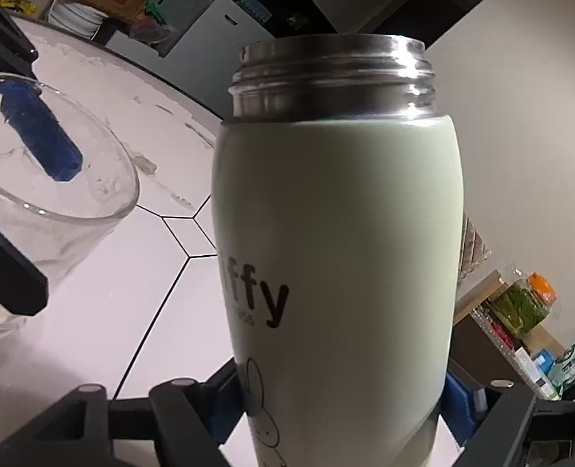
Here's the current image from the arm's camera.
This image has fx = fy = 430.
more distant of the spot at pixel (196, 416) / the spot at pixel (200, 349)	the spot at pixel (200, 349)
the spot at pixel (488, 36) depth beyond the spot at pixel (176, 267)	981 mm
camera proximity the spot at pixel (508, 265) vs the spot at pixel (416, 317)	the spot at pixel (416, 317)
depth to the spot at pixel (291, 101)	77 mm
